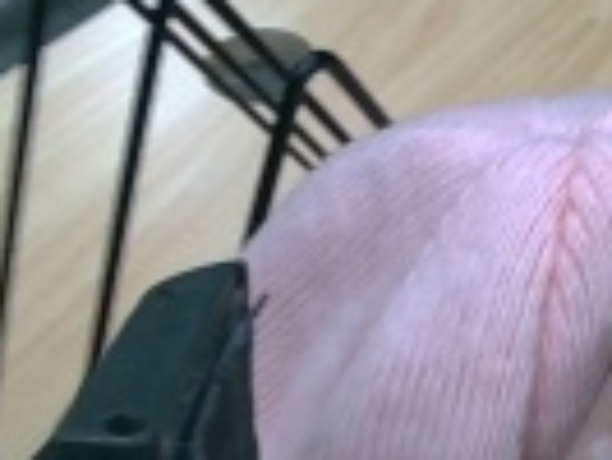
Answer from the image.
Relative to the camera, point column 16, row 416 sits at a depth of 32.7 centimetres.
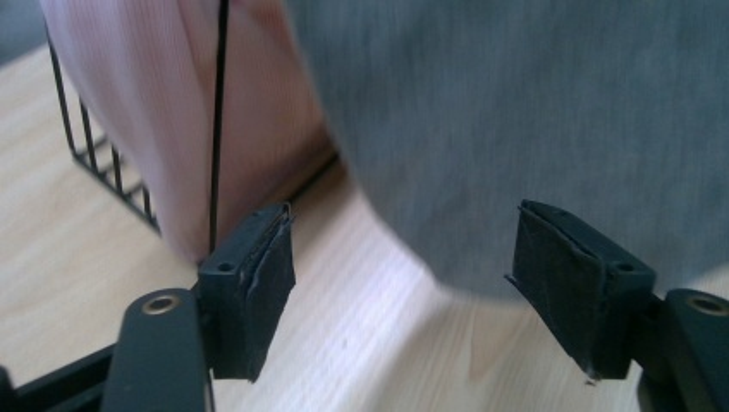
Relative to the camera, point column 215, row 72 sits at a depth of 15.8 centimetres.
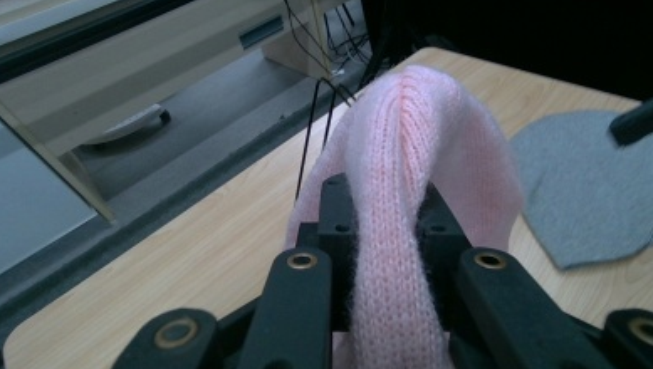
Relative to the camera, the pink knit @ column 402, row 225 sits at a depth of 8.1 centimetres.
